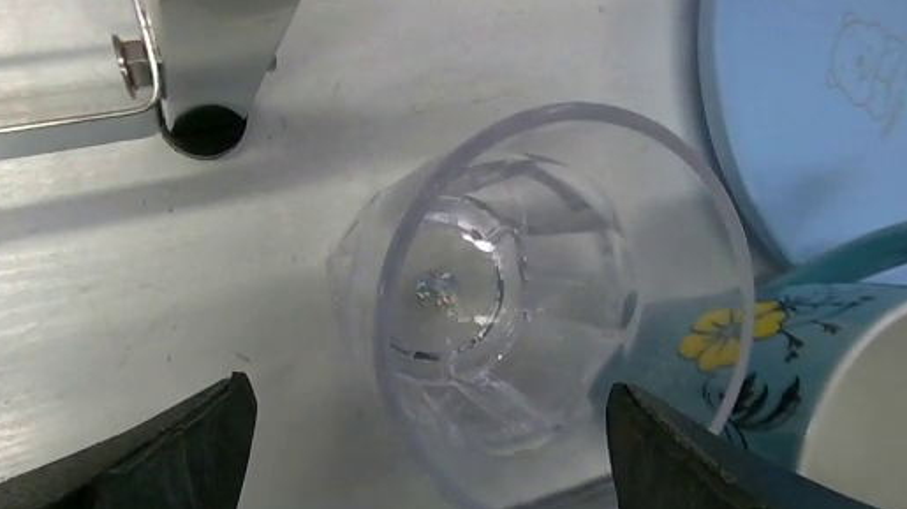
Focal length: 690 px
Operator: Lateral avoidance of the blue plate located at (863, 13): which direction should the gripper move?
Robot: left
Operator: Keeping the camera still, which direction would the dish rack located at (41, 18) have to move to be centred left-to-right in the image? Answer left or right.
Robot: right
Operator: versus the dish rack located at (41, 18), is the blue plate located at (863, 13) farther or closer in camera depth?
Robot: farther
